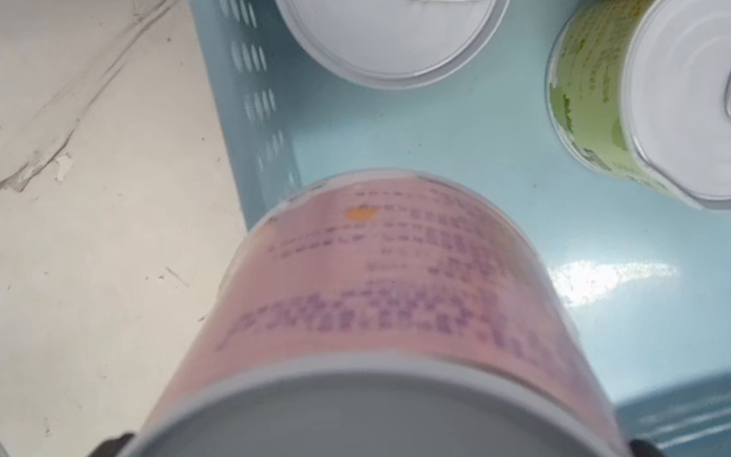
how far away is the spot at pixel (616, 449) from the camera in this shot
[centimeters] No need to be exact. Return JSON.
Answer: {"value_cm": 7}
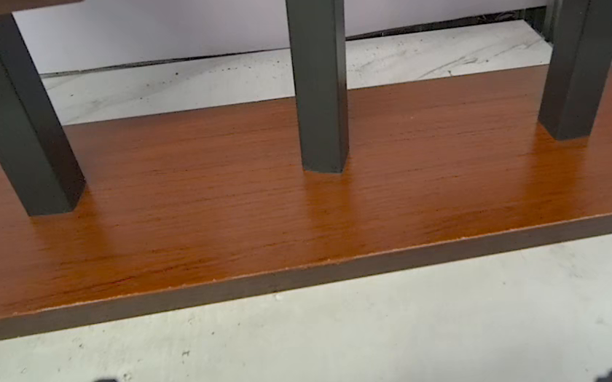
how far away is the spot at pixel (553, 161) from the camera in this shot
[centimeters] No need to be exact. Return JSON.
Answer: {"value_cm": 29}
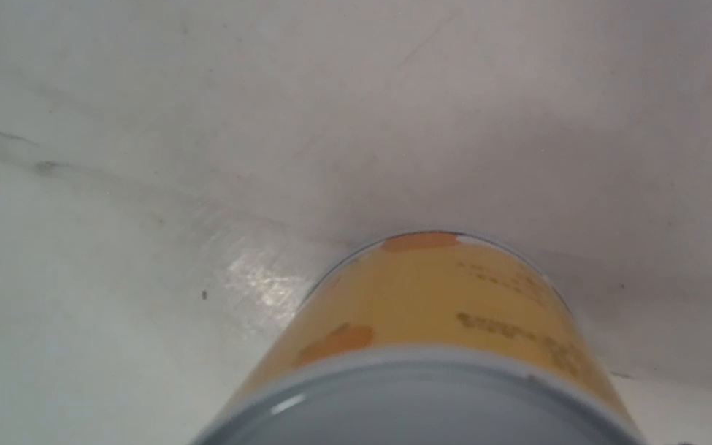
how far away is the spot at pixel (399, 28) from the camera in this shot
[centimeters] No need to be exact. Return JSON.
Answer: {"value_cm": 11}
